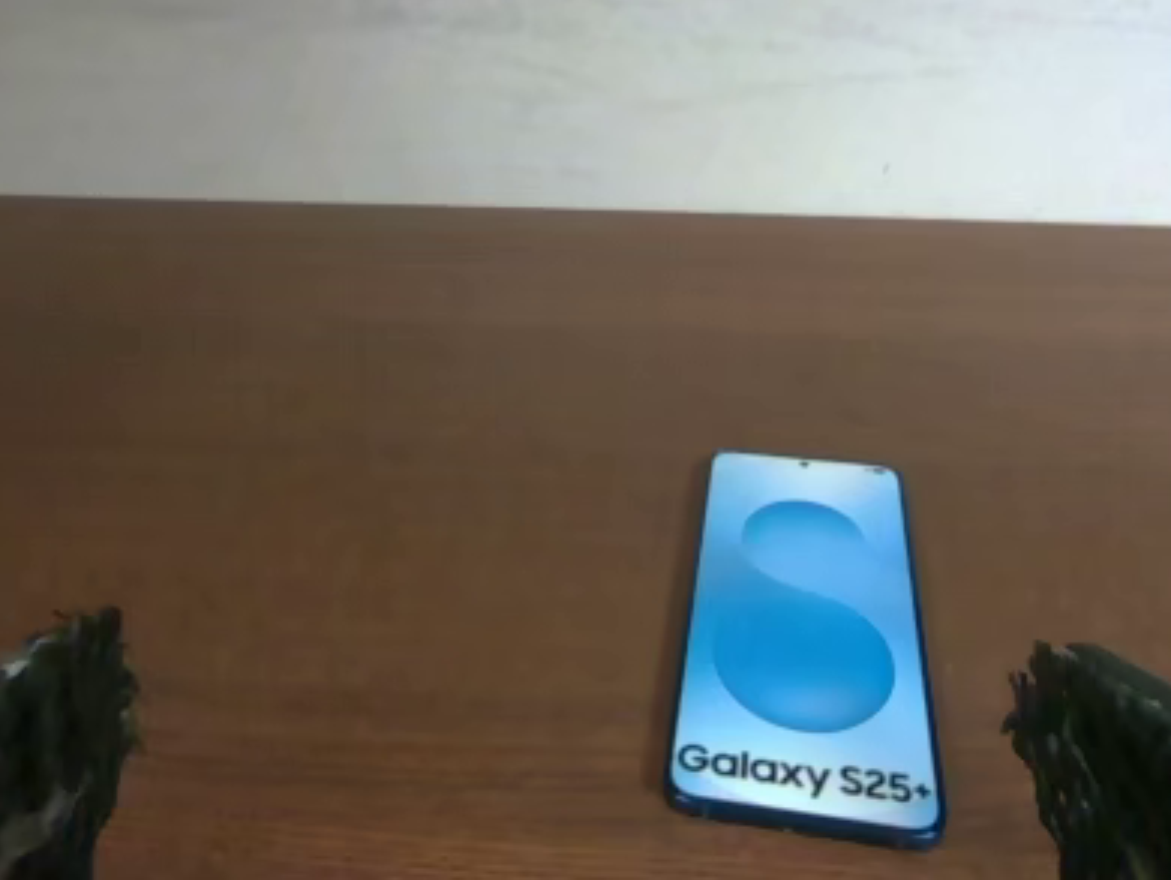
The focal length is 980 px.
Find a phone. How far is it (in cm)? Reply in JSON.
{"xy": [803, 716], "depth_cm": 28.7}
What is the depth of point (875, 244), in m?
0.583
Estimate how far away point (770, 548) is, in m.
0.349
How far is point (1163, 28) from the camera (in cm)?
55.0
